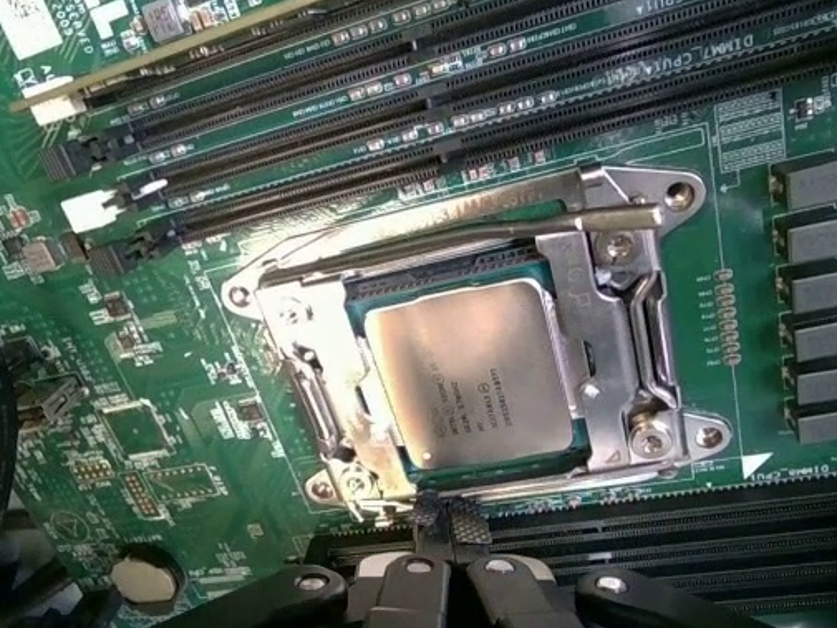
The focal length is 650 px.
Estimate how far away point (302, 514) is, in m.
0.177
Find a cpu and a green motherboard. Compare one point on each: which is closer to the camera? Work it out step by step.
Cpu: at (469, 385), depth ≈ 14.0 cm
Green motherboard: at (198, 426), depth ≈ 16.9 cm
Compare the depths: 14.0 < 16.9
Answer: cpu
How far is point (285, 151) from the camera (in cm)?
13.0
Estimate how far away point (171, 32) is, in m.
0.125
